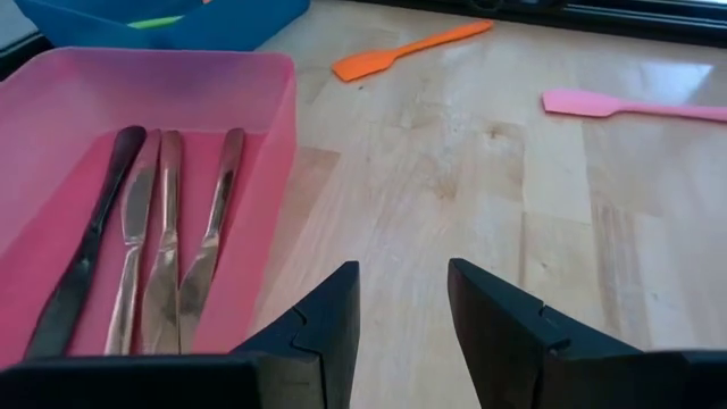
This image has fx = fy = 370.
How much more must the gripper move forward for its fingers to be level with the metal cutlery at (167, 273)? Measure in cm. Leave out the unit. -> 9.8
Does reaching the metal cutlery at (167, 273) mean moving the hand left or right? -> left
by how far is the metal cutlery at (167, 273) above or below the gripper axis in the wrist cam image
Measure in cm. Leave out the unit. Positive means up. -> -5.7
